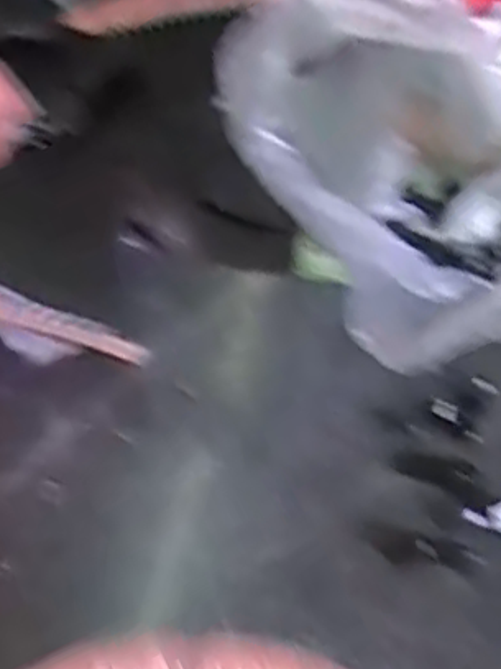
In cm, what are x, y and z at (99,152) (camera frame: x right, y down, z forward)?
(-6.4, -7.7, 41.5)

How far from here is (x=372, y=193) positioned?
0.396 meters

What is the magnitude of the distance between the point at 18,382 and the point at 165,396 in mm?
52

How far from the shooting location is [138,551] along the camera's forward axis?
0.953ft

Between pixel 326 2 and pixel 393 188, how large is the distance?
0.601 feet

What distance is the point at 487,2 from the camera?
43.7 centimetres

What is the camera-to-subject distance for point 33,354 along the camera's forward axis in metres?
0.336

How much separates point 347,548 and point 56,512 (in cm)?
9.4

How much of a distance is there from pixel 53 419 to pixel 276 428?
0.248 feet

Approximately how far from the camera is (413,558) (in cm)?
27.7

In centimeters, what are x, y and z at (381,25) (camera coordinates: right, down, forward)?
(3.4, -7.8, 24.1)

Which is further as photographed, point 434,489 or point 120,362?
point 120,362

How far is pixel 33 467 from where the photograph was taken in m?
0.309

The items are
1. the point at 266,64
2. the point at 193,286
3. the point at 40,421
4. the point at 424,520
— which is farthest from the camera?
the point at 193,286

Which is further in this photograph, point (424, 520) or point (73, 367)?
point (73, 367)

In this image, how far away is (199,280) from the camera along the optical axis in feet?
1.182

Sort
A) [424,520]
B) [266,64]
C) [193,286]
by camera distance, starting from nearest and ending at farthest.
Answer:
1. [266,64]
2. [424,520]
3. [193,286]

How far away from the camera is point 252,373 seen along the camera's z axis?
327mm

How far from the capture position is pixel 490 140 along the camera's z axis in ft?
1.241

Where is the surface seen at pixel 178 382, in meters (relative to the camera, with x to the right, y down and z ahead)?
(-0.025, 0.017, 0.327)

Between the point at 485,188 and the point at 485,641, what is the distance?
0.668 ft

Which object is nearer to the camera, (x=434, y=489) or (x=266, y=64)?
(x=266, y=64)

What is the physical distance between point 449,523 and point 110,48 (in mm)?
281
